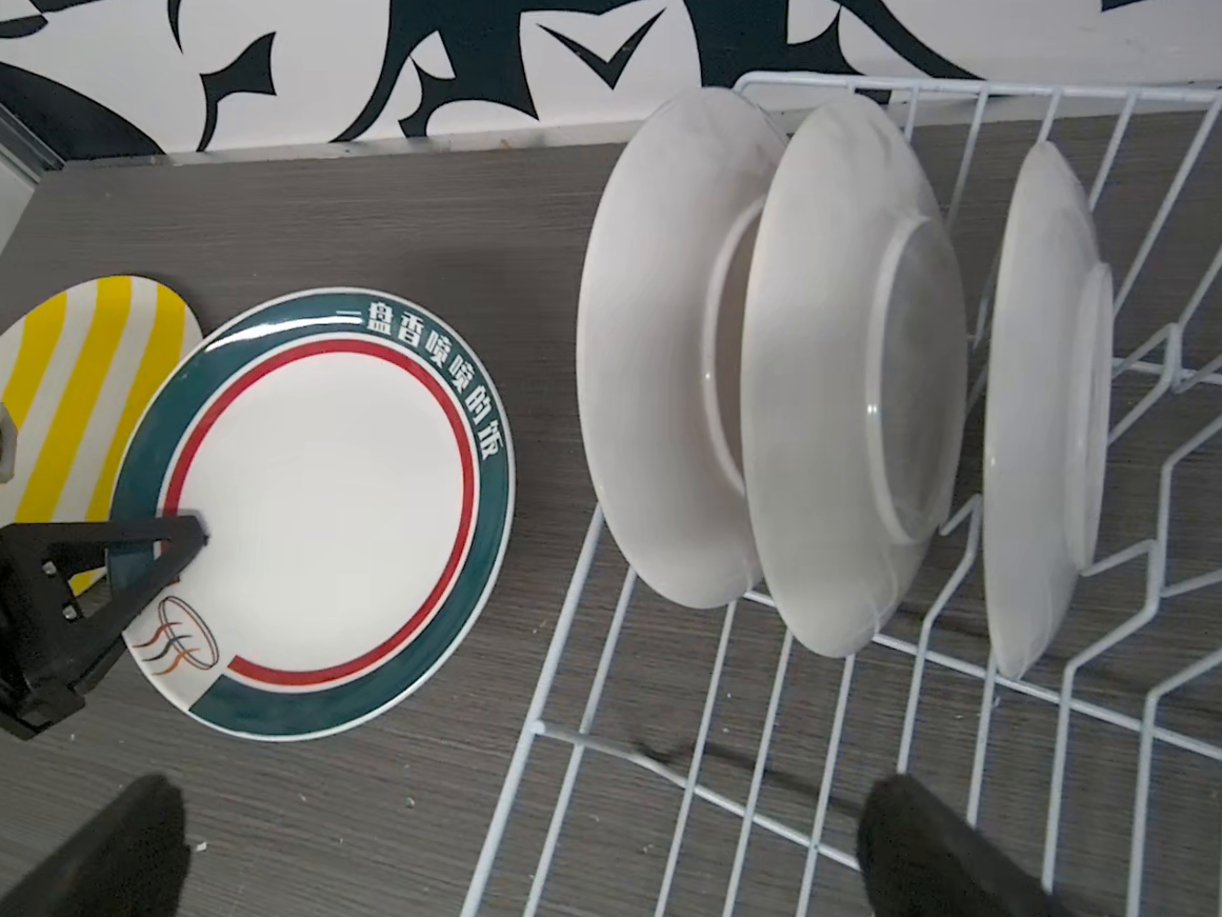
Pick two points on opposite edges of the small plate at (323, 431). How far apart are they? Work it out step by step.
Physical size ≈ 20.0 cm
Opposite edges: (293, 295), (337, 731)
Apparent size = √((337 − 293)² + (731 − 295)²) = 438 px
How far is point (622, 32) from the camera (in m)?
0.47
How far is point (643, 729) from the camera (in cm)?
33.9
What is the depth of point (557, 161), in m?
0.51
